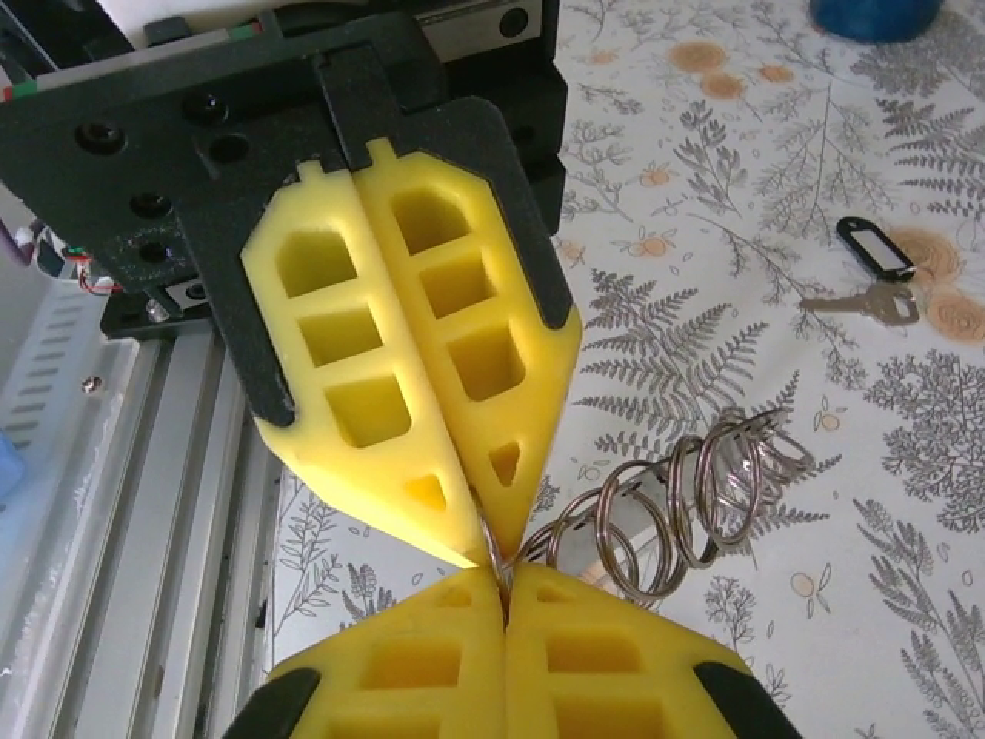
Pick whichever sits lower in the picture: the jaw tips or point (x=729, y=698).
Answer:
Point (x=729, y=698).
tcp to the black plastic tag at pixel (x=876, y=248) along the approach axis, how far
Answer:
22.9 centimetres.
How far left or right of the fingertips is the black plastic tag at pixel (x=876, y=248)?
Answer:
Right by 19.4 centimetres.
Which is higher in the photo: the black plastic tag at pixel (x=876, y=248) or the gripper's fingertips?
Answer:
The black plastic tag at pixel (x=876, y=248).
